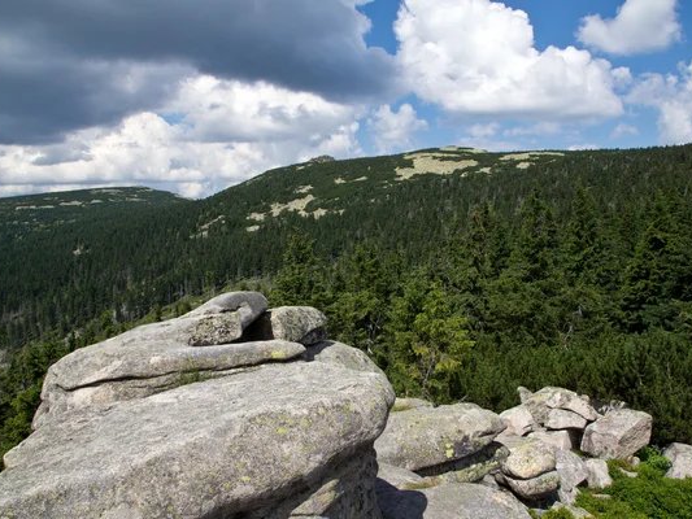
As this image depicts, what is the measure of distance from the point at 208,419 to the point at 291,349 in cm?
470

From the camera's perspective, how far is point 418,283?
4023cm

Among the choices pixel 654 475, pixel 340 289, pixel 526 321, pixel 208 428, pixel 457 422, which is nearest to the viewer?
pixel 208 428

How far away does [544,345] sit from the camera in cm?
3674

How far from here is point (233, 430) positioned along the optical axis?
750 cm

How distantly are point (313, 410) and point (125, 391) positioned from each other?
5.08 meters

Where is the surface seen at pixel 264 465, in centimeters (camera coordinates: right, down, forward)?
(-140, 354, 746)

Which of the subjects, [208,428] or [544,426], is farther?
[544,426]

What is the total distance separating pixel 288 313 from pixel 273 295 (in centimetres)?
3440

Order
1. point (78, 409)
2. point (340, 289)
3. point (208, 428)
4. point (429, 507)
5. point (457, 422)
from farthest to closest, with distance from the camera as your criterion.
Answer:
point (340, 289)
point (457, 422)
point (429, 507)
point (78, 409)
point (208, 428)

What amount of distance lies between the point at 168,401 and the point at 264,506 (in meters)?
2.98

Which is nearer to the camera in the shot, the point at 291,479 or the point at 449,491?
the point at 291,479

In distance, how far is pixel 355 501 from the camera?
954cm

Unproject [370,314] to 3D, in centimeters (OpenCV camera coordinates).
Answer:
(281, 631, 4929)

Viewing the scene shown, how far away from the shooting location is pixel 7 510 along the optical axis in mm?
5868

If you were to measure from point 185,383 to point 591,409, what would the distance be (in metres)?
22.0

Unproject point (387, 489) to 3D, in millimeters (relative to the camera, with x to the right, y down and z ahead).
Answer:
(1140, 6328, 11886)

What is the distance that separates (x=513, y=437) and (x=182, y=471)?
1427 centimetres

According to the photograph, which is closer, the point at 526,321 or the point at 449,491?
the point at 449,491

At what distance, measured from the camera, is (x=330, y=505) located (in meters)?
8.69

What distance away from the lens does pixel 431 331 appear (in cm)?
3229

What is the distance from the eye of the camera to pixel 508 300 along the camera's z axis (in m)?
43.3

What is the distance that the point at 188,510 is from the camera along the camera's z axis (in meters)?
6.79
